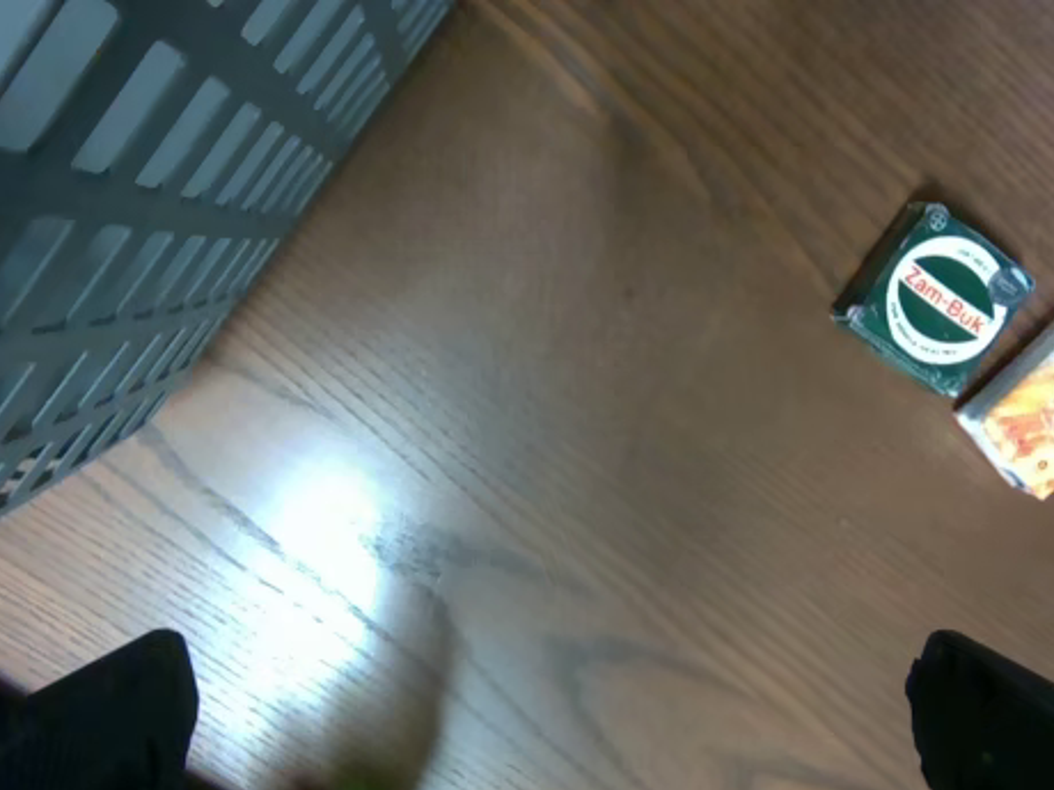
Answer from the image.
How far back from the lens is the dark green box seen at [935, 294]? around 32.7 cm
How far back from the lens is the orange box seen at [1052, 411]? around 33.1 cm
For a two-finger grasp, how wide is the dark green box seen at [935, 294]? around 6.6 cm
